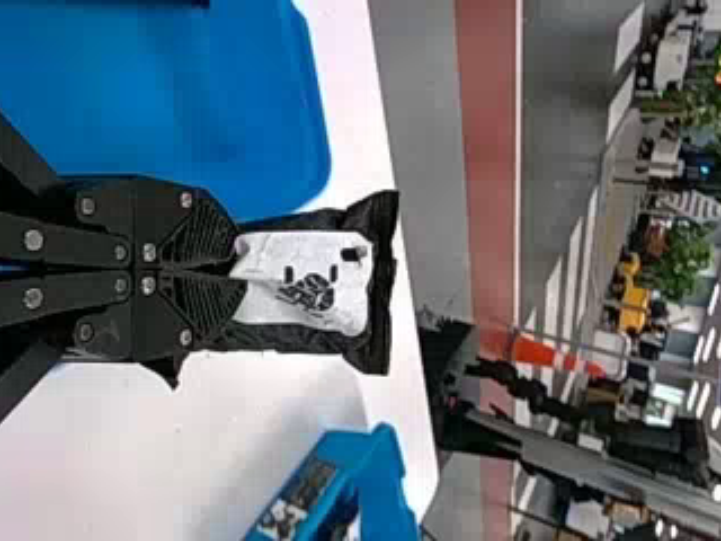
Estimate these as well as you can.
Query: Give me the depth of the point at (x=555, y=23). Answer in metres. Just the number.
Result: 3.54
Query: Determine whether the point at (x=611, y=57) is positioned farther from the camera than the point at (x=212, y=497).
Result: yes
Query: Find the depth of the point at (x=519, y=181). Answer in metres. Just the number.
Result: 3.52
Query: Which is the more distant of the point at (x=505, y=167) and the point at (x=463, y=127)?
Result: point at (x=505, y=167)
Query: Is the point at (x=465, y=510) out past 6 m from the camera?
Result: no
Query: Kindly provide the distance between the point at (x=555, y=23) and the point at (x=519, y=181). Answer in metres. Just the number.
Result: 1.24
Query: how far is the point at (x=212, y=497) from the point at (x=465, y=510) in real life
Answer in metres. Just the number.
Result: 4.17
